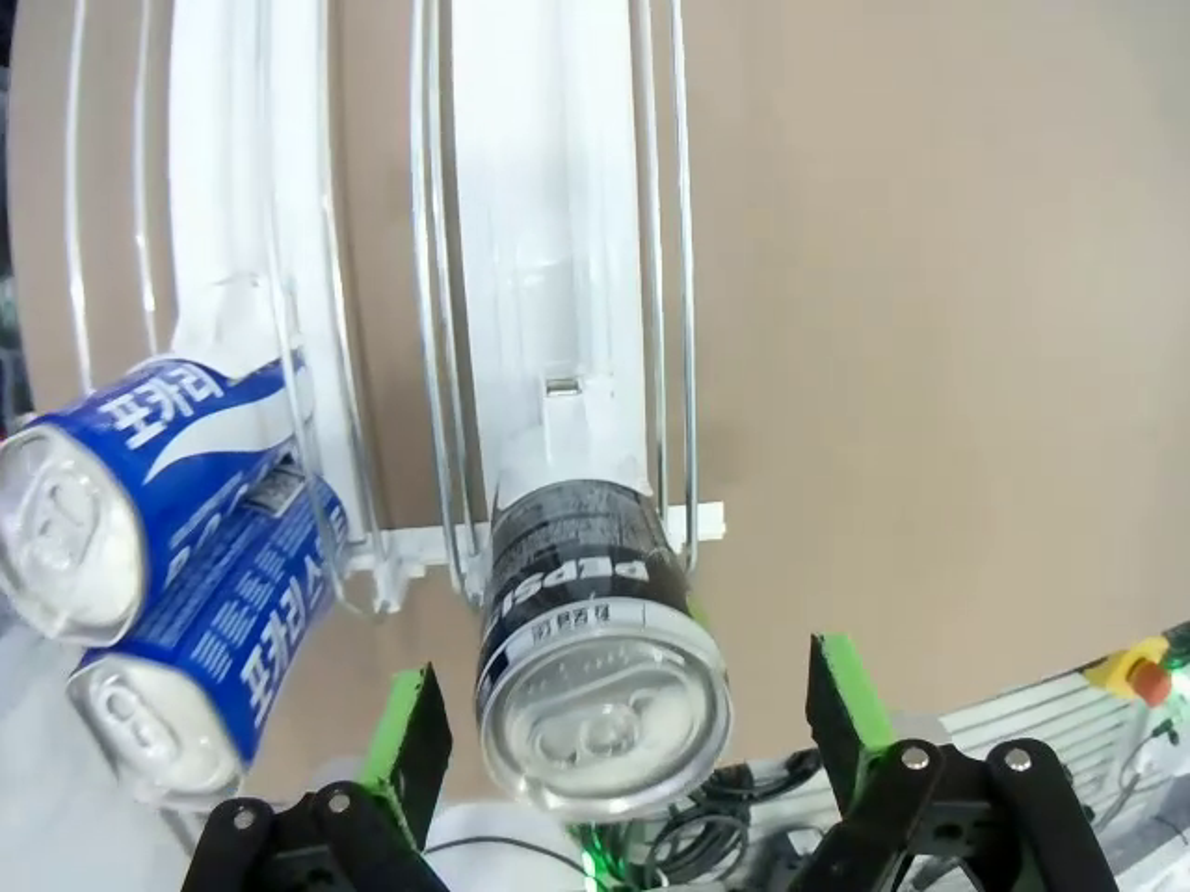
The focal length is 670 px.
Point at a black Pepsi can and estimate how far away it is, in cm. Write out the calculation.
Location: (579, 590)
Opposite edges: (480, 651), (718, 651)
Apparent span = 718 - 480 = 238 px
Physical span: about 5.0 cm
Depth = focal length * physical span / apparent span = 670 * 5.0 / 238 = 14.1 cm
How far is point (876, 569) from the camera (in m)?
0.305
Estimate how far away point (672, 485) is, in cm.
27.8
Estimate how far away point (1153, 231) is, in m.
0.264
